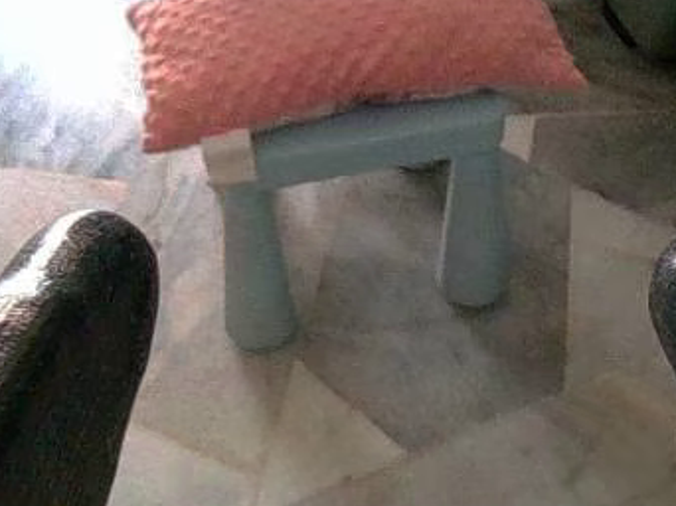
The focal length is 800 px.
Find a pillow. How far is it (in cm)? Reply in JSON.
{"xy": [257, 44], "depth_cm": 74.6}
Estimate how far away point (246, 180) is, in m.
0.765
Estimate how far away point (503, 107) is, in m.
0.794
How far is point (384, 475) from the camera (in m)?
0.847
